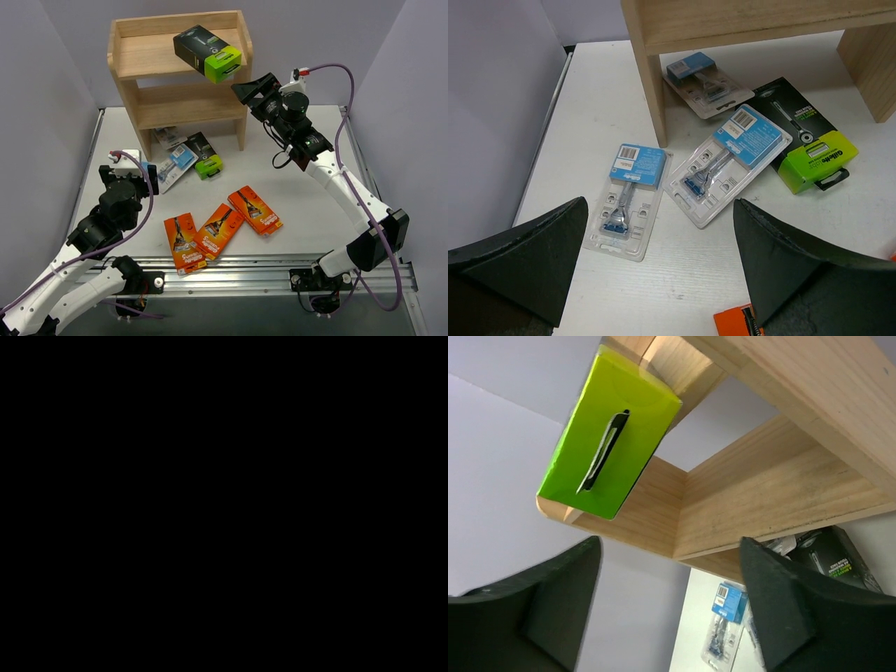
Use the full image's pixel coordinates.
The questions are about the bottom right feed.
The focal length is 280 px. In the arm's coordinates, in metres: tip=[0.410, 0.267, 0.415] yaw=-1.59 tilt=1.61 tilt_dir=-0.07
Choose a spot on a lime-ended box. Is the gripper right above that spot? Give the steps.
Lime-ended box: at (605, 434)
Where the gripper would land: (866, 615)
Error right in the image ≈ 0.007 m, ignoring height (the point only appears left of the landing spot because of the viewpoint)
Error up in the image ≈ 0.053 m
Image right, in the arm's axes = (cos(yaw), sin(yaw)) = (cos(-1.59), sin(-1.59)) = (-0.019, -1.000)
Image up, in the arm's axes = (-sin(yaw), cos(yaw)) = (1.000, -0.019)
Move = error right × image right + error up × image up = 0.007 × (-0.019, -1.000) + 0.053 × (1.000, -0.019) = (0.053, -0.008) m
New position = tip + move = (0.410, 0.267) + (0.053, -0.008) = (0.463, 0.259) m
Length of the move = √(0.053² + (-0.008)²) = 0.054 m
Lined up (within 0.02 m)? 0.054 ≥ 0.02, so no
